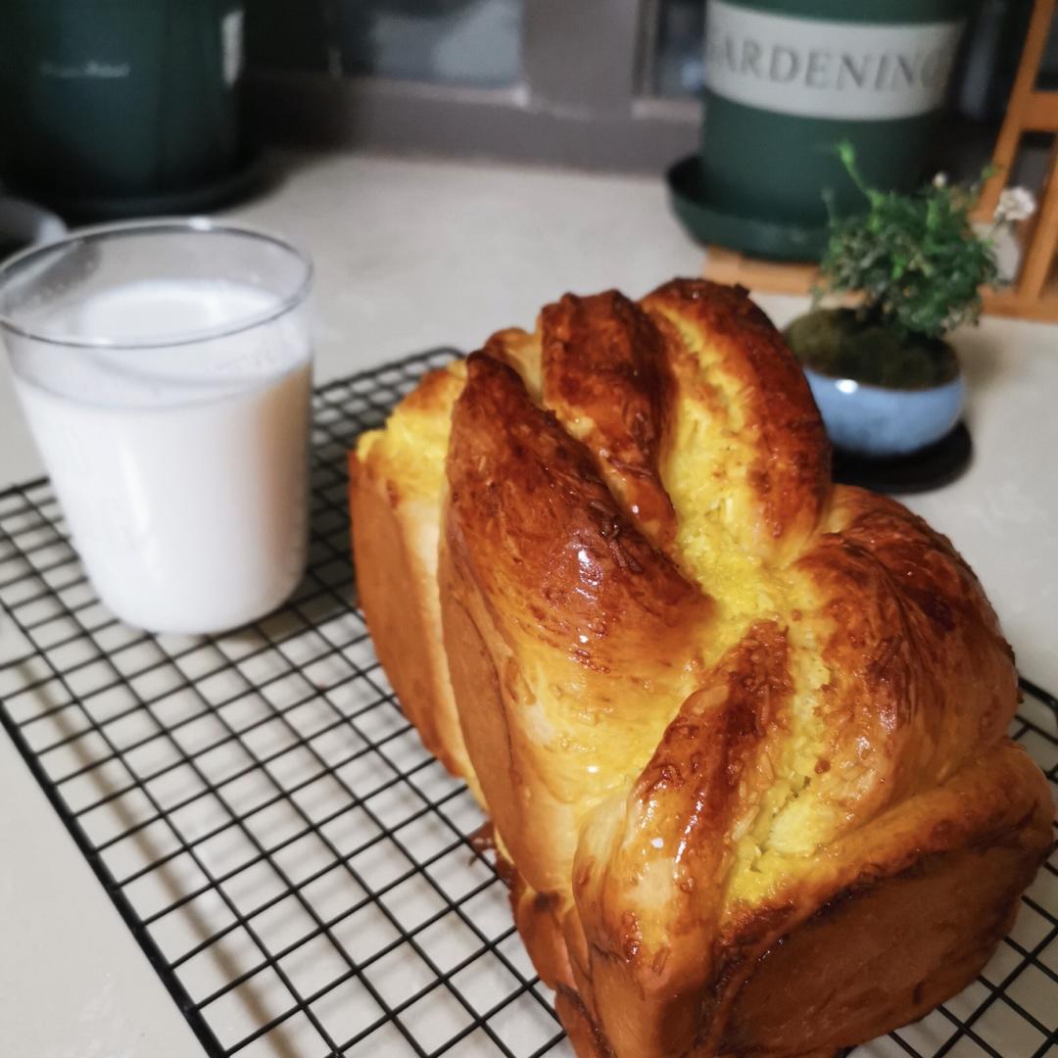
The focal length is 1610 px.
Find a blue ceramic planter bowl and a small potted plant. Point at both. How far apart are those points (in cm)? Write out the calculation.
Blue ceramic planter bowl: at (885, 413), depth ≈ 66.7 cm
Small potted plant: at (898, 312), depth ≈ 66.2 cm
Difference across the image ≈ 4.2 cm
Depth difference = 66.7 − 66.2 = 0.5 cm
Total distance = √(difference across the image² + depth difference²) = √(4.2² + 0.5²) = 4.2 cm
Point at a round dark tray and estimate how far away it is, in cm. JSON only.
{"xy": [909, 465], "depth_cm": 69.4}
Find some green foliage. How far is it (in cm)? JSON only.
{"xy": [910, 255], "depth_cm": 64.5}
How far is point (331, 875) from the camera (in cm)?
53.2
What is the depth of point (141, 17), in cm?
80.7
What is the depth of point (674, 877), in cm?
44.7
